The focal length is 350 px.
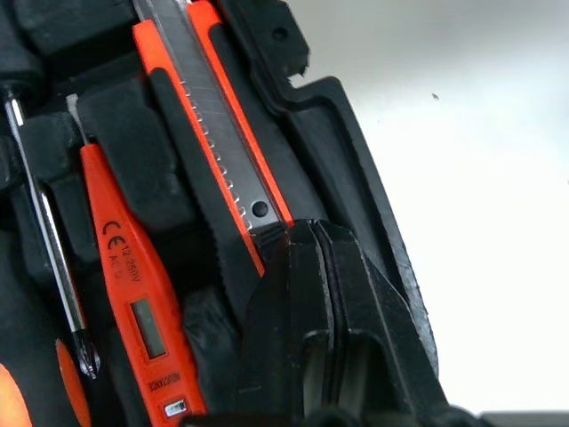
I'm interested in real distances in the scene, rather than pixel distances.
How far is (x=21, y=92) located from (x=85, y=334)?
0.254 feet

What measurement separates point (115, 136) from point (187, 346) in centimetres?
6.2

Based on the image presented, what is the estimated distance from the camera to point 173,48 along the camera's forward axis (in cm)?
10.3

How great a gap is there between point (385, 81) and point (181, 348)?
0.106 meters

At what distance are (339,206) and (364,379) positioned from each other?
0.155 ft

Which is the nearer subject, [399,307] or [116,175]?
[399,307]

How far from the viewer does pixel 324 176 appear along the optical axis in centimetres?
9.7

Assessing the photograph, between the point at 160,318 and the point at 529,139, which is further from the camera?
the point at 529,139

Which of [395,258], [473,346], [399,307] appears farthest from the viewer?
[473,346]

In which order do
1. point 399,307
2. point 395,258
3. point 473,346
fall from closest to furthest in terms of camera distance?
point 399,307
point 395,258
point 473,346

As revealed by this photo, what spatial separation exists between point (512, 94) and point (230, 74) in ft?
0.312

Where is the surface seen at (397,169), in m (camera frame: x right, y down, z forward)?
(0.038, -0.015, 0.118)

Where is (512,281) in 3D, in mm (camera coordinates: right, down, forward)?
(75, 22, 114)

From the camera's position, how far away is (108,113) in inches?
3.98

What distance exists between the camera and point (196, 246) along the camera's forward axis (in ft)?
0.341

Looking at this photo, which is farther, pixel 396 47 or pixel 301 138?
pixel 396 47

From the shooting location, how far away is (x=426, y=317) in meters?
0.087

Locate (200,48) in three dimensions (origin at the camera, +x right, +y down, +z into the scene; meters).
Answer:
(-0.025, -0.049, 0.103)

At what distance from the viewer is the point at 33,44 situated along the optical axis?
108 millimetres

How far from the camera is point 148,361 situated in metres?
0.092

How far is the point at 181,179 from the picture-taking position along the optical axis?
9.9cm

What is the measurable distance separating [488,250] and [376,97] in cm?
6.4

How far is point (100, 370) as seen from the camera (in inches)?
4.02
